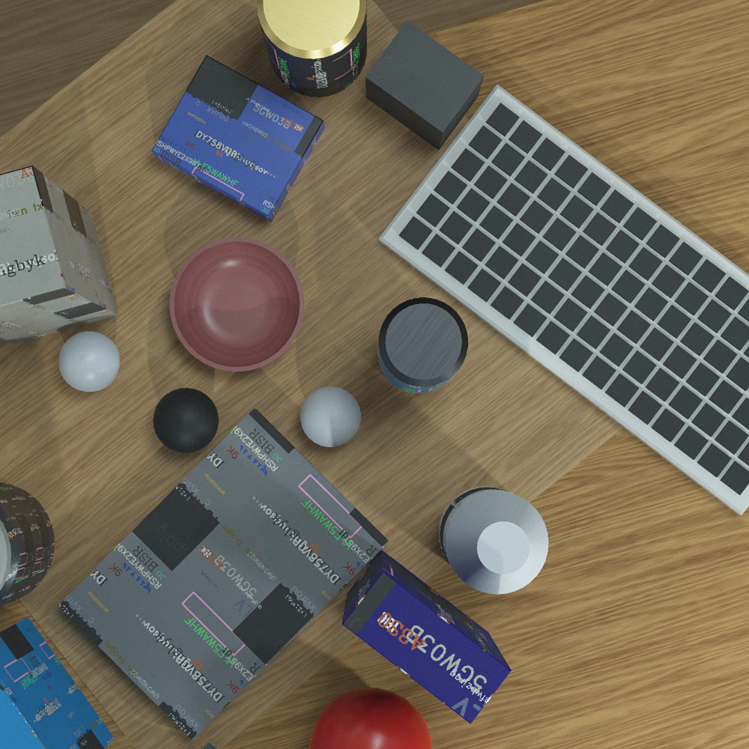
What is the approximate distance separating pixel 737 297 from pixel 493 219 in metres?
0.168

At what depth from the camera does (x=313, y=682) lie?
1113mm

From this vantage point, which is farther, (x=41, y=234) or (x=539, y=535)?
(x=539, y=535)

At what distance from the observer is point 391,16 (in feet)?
5.740

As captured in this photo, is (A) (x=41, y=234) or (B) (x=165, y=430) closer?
(A) (x=41, y=234)

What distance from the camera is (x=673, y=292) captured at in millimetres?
1106

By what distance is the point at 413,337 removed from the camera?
987mm

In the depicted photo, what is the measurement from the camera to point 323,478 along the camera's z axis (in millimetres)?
1100

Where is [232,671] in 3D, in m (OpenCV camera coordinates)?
(-0.093, 0.194, 1.095)

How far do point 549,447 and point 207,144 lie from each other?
30.2 cm

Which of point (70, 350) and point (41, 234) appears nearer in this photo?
point (41, 234)

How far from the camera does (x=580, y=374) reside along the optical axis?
3.631ft

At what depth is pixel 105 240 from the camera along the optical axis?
44.26 inches

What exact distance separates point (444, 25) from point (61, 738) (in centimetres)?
98.4

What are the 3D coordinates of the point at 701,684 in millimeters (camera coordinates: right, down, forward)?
(217, 206, 1113)

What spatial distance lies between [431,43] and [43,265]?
0.298 meters

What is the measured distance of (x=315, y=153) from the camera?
112.7 centimetres

